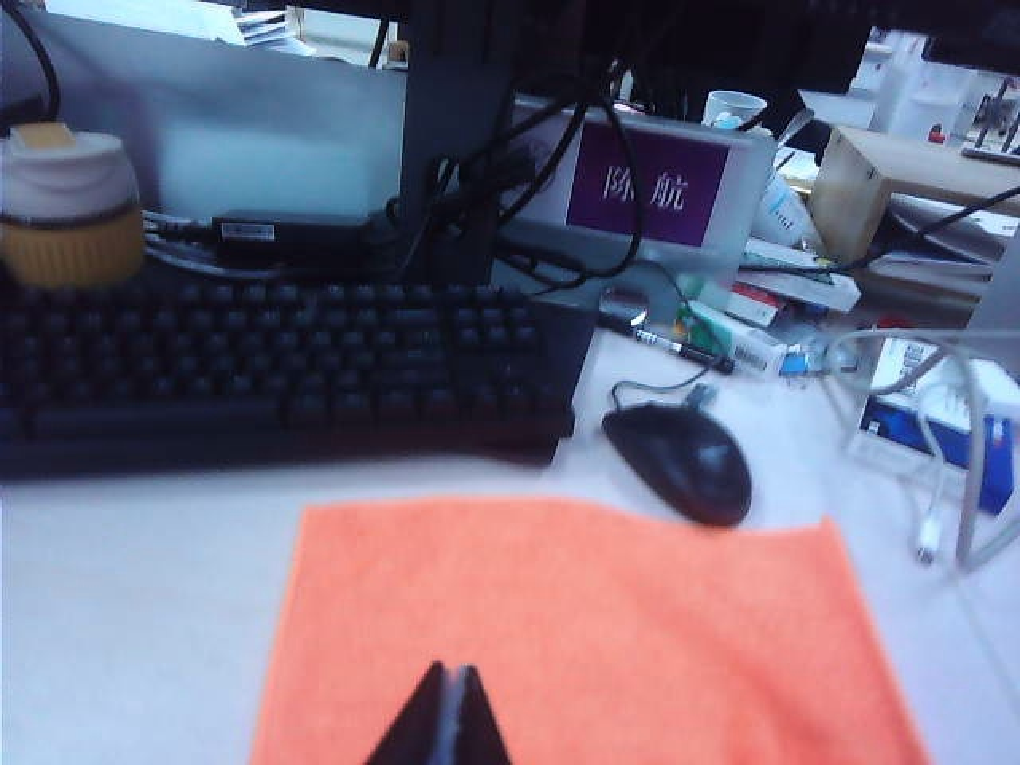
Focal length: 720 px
If a level laser beam moves downward across the image from its top, which of the orange rag or the black mouse does it cross first?
=> the black mouse
If a hand at the photo's centre reaches for the keyboard at (125, 378), does it go left or right?
=> left
